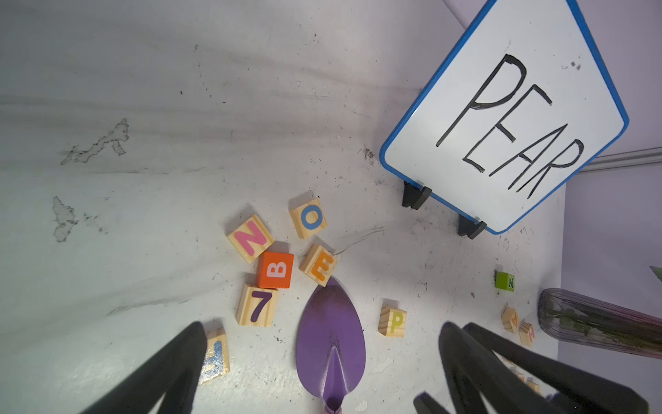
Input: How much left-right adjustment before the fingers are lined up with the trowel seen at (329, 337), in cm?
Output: 0.4 centimetres to the right
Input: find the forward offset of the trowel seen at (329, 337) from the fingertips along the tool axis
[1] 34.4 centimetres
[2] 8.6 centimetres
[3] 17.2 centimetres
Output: [2]
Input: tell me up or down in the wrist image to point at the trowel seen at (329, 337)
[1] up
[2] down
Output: [2]
